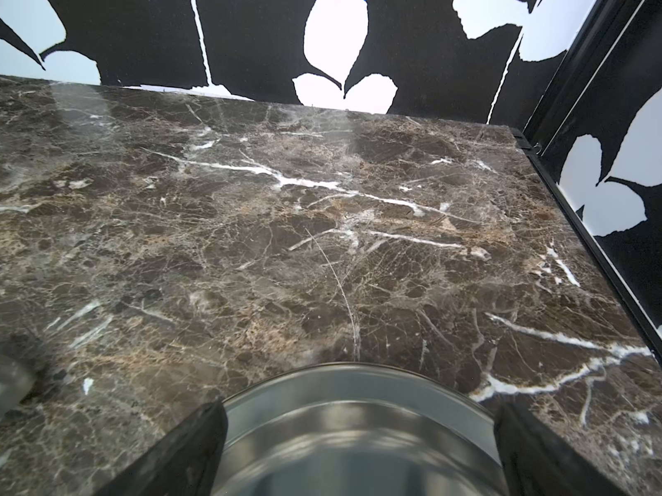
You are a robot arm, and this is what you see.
Operator: Calculate the end-effector-frame translation, excluding approach, that aligns the gripper with the round steel lid seen at <334, 428>.
Robot: 0.5 in to the left, then 2.1 in down.
Operator: Suppose you drive the end effector forward by 2 in. Would you still come up short of the round steel lid seen at <334, 428>?
Robot: No.
